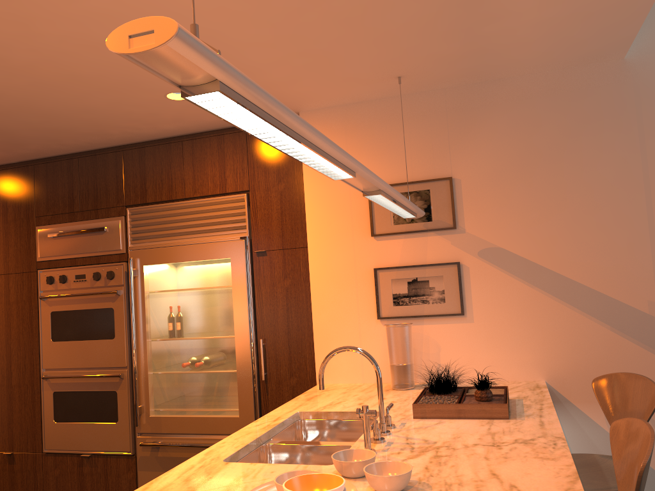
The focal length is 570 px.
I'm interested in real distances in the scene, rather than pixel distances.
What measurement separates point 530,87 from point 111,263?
9.65ft

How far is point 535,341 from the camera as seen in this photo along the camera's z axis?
3.06 meters

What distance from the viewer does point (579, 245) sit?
3.02 m

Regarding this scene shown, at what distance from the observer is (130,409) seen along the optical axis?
3.84 m

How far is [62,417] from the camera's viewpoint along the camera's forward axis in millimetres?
4006

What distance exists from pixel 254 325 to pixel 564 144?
2.11m

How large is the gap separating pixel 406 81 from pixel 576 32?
87 cm

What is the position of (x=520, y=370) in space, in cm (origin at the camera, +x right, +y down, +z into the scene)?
(105, 68, 308)

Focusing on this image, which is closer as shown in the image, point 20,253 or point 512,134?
point 512,134

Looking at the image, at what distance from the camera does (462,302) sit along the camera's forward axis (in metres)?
3.17

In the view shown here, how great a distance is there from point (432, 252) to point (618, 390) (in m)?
1.20

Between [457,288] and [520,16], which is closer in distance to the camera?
[520,16]

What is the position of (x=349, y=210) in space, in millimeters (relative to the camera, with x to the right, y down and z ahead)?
(133, -210, 3413)

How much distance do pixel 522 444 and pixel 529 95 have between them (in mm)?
1982

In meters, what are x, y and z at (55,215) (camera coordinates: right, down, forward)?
(-1.98, -0.22, 4.12)

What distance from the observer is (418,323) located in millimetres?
3257

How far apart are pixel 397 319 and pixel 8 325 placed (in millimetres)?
2920

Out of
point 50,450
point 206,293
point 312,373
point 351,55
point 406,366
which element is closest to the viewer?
point 351,55

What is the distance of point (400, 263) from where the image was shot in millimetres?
3303

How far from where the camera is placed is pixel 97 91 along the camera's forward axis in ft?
9.72

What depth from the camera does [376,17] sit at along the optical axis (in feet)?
7.72

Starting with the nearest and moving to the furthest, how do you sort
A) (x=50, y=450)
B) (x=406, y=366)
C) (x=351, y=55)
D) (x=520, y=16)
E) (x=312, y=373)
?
(x=520, y=16) → (x=351, y=55) → (x=406, y=366) → (x=312, y=373) → (x=50, y=450)

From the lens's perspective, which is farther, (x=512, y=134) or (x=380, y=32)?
(x=512, y=134)
